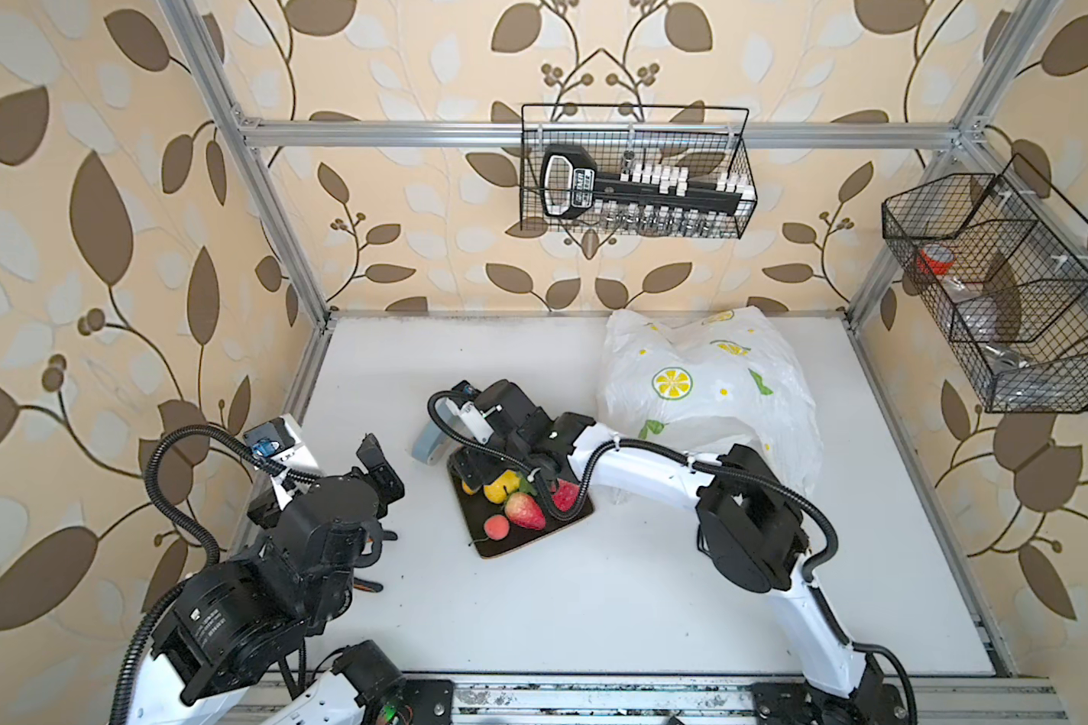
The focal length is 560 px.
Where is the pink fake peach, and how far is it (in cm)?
(497, 526), 88.4 cm
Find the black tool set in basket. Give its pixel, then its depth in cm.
(571, 187), 86.1 cm
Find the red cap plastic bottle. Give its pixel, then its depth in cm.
(972, 307), 71.4 cm
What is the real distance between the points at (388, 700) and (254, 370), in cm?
63.1
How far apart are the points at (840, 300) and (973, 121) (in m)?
0.422
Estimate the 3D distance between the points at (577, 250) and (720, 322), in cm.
31.7
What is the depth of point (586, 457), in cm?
64.2
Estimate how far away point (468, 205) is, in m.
1.047
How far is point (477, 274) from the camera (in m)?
1.185
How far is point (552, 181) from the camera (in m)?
0.870
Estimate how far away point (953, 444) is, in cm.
97.2
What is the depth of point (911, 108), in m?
0.911
